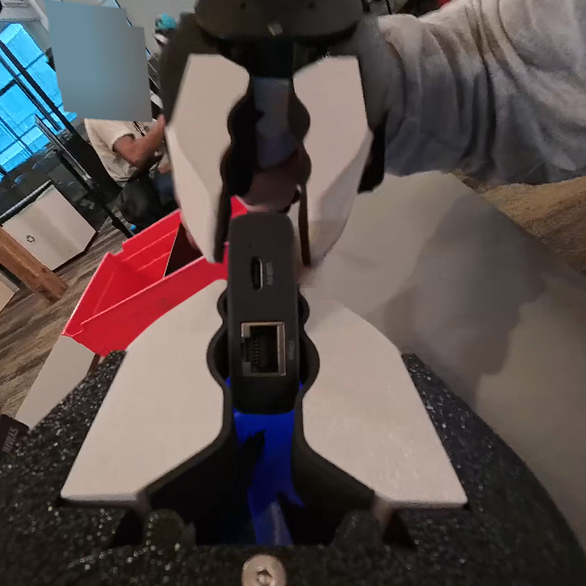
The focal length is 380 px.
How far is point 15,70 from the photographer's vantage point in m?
4.60

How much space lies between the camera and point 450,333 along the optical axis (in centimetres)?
32.5

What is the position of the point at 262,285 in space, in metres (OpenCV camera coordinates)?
(-0.009, -0.002, 0.100)

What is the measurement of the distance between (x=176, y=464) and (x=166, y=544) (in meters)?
0.01

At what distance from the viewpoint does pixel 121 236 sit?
4.02 meters

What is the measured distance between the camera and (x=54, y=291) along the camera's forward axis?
11.272 feet

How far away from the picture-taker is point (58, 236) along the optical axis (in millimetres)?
4127

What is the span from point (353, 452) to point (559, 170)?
1.194 feet

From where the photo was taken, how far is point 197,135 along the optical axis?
139 mm

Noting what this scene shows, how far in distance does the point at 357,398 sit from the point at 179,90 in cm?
13.6

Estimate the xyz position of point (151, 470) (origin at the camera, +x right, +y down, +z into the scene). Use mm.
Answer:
(-25, 31, 63)

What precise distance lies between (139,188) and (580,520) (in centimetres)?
216.2

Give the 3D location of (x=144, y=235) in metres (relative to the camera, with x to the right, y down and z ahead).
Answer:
(-0.248, -0.093, 0.619)

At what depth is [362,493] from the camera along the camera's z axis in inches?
2.51

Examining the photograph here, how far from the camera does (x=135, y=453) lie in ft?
0.21

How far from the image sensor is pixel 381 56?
0.540ft
